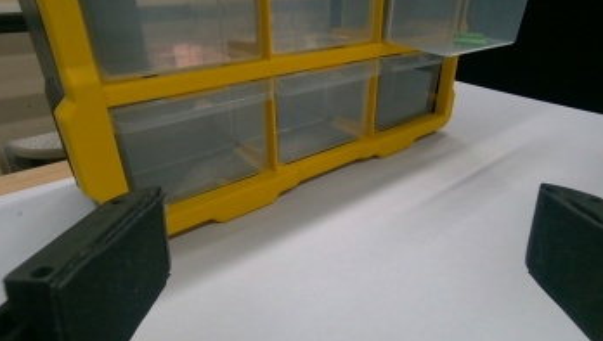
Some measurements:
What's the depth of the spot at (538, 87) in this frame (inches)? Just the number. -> 34.5
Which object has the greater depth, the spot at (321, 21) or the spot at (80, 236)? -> spot at (321, 21)
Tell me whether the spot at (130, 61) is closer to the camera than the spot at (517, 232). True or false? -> true
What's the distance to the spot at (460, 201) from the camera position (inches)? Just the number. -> 13.0
